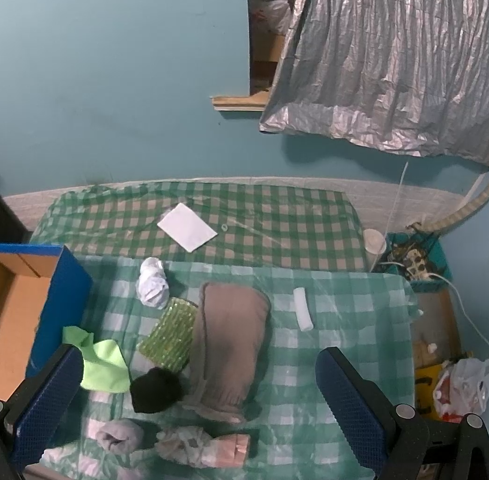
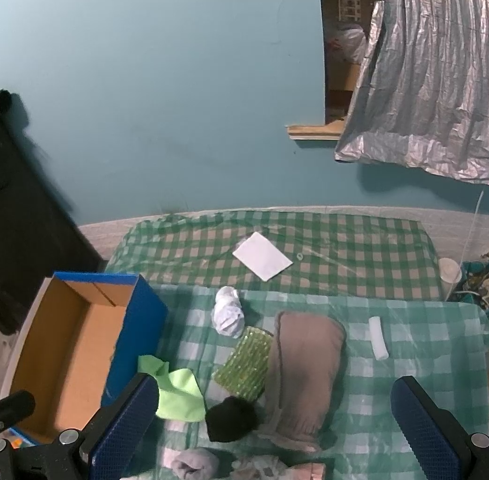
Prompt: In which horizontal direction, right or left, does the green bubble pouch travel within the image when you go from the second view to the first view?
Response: left

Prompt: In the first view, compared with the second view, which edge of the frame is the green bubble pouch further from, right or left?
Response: right

